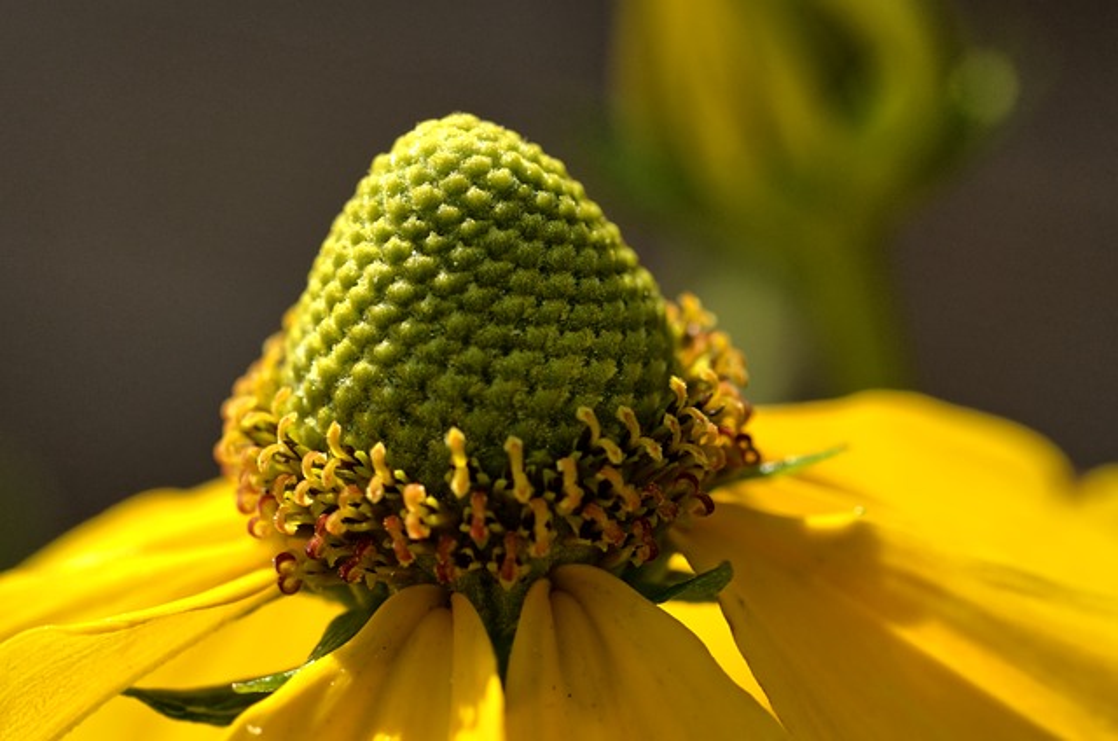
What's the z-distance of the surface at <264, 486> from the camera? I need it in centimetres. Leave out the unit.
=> 10.4
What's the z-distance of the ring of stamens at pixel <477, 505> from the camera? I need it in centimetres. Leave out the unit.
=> 9.7
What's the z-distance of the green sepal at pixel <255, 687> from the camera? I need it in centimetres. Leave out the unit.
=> 9.6
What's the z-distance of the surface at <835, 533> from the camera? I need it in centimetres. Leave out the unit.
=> 10.5
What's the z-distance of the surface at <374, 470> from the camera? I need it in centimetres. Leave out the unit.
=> 9.9
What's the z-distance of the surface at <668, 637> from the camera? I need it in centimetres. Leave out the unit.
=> 9.4
